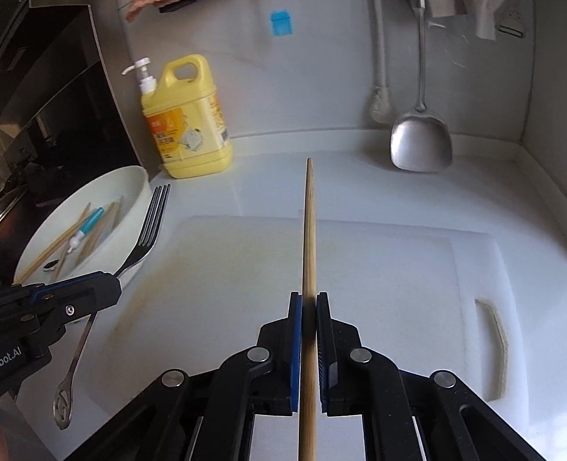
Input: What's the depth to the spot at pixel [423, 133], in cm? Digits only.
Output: 32.8
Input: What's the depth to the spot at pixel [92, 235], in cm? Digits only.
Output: 37.0
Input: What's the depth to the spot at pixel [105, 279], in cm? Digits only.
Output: 12.6
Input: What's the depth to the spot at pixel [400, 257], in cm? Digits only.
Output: 24.4
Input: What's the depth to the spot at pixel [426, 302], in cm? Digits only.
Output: 20.1
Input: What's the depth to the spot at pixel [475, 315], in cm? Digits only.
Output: 17.9
